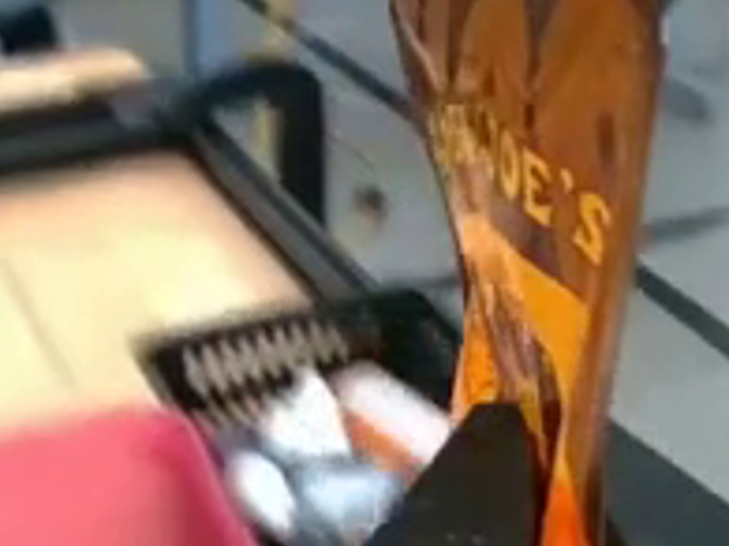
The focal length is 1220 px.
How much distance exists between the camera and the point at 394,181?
8.777 feet

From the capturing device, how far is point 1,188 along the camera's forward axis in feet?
2.141

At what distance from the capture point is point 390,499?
0.351m

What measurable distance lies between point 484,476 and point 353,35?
3477 mm

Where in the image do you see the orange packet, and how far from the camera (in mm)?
[543, 162], 91 mm

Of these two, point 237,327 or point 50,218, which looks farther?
point 50,218

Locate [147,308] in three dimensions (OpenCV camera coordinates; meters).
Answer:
(-0.096, 0.016, 0.547)

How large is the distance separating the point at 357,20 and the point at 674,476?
362.9 centimetres

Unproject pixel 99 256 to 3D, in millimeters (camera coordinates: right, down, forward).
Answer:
(-127, -8, 588)

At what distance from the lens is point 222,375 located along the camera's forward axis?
0.437 meters

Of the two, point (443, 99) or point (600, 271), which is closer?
point (600, 271)

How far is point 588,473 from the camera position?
8.2 centimetres

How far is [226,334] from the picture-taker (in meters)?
0.433

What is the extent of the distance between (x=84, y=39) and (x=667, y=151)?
5.021ft

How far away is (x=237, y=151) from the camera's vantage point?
2.161ft

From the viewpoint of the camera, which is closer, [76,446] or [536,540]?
[536,540]

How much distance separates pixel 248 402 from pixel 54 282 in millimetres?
165

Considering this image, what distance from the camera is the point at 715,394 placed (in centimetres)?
191.1
